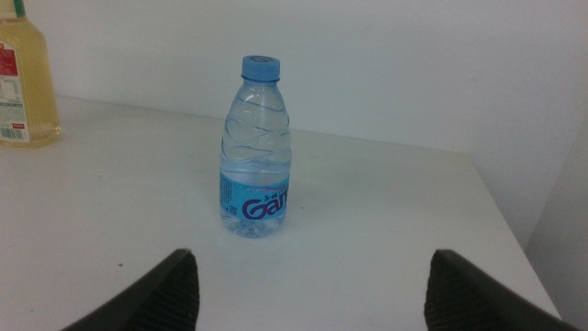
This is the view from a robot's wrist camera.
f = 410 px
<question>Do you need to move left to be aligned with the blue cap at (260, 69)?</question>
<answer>yes</answer>
